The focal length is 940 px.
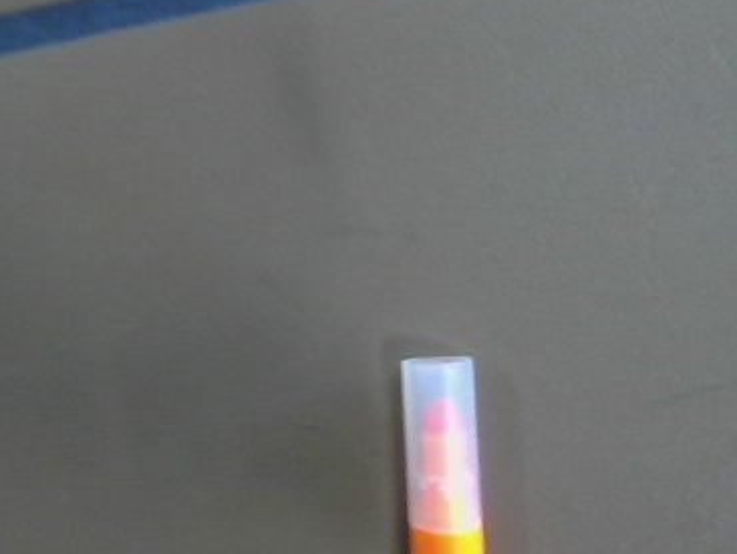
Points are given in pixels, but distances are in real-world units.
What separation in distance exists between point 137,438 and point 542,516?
9.5 centimetres

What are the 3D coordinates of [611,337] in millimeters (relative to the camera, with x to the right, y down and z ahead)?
(55, 14, 222)

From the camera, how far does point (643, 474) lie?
222 mm

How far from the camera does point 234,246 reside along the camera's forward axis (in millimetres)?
219

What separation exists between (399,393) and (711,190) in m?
0.09

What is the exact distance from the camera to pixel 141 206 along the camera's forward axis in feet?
0.72

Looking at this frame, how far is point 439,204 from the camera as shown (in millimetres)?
220

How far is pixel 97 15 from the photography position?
21.7cm

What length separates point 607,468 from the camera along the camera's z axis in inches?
8.74

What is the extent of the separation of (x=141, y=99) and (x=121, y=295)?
47 millimetres

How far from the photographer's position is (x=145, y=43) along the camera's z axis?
0.22 meters

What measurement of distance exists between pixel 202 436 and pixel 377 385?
1.67 inches

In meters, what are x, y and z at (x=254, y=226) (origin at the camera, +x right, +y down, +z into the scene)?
(-0.027, -0.012, 0.219)

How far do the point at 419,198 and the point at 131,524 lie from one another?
0.10 metres

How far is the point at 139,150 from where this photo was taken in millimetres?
218

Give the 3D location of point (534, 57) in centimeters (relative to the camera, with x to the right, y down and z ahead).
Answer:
(3.9, -5.2, 22.1)

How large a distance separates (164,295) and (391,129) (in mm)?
66

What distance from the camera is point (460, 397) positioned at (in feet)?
0.72
